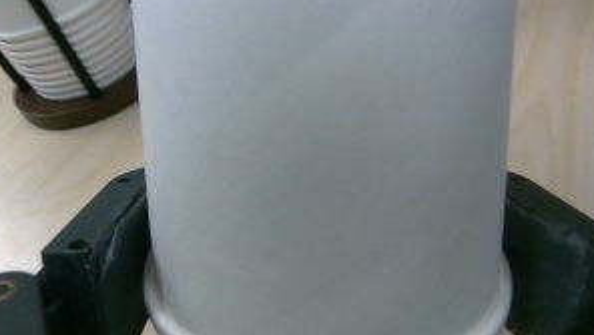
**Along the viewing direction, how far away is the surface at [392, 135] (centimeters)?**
That's 5.5 centimeters.

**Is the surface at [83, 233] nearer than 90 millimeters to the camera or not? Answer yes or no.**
yes

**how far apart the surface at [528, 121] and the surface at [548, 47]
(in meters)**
approx 0.054 meters

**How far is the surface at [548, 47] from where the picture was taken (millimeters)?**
Maybe 212 millimeters.

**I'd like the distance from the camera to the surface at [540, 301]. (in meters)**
Estimated at 0.076 meters.

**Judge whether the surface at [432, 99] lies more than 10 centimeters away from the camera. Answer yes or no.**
no

